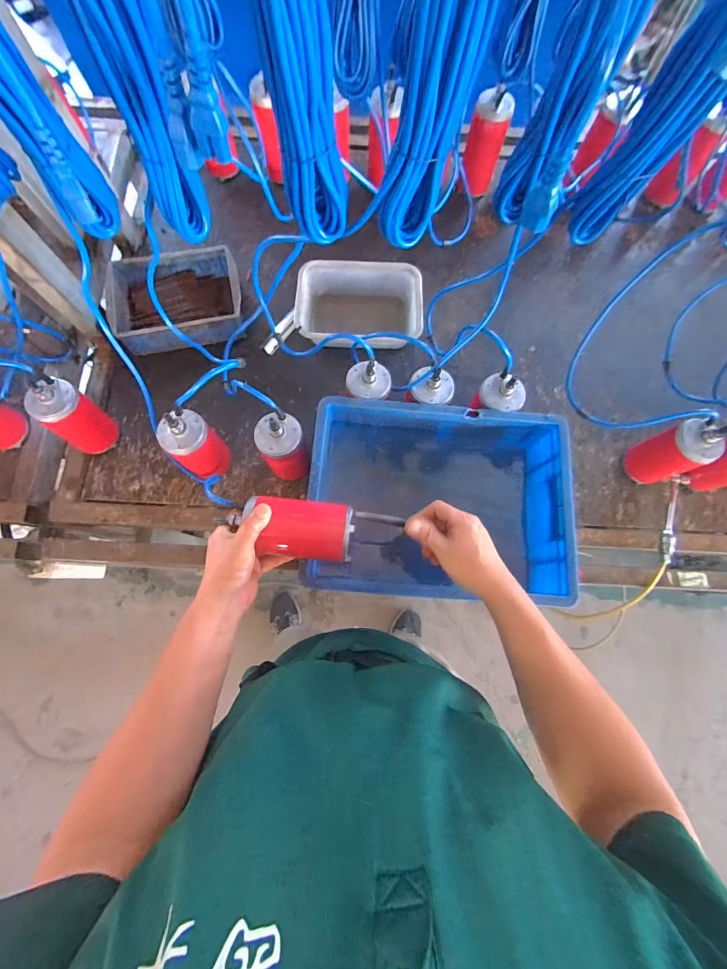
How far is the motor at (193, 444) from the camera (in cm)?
65.3
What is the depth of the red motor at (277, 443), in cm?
65.3
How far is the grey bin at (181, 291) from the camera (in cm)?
78.2
